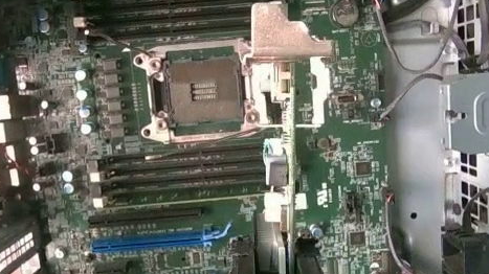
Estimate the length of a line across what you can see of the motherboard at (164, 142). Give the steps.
Real span ≈ 28.8 cm
Edges: (15, 154), (382, 127)
Span in the image = √((382 - 15)² + (154 - 127)²) = 368 px
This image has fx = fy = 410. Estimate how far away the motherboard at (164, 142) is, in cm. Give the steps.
Distance from the camera = focal length · real span / span in the image = 410 · 28.8 / 368 = 32.1 cm
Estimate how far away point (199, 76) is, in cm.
31.9
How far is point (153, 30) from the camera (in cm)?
31.5
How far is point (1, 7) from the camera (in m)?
0.312
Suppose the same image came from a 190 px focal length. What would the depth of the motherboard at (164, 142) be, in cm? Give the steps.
Distance from the camera = focal length · real span / span in the image = 190 · 28.8 / 368 = 14.9 cm
